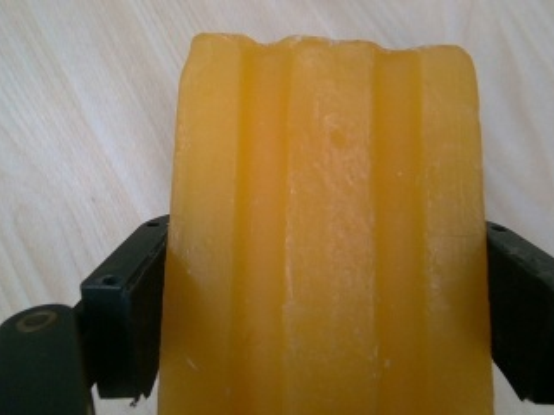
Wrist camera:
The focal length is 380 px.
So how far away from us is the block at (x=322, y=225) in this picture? roughly 7.4 cm
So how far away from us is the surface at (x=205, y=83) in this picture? roughly 7.9 cm
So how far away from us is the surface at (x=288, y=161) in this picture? roughly 7.6 cm
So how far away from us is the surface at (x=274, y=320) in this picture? roughly 7.3 cm
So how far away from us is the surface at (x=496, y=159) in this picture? roughly 14.2 cm
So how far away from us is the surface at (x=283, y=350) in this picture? roughly 7.2 cm
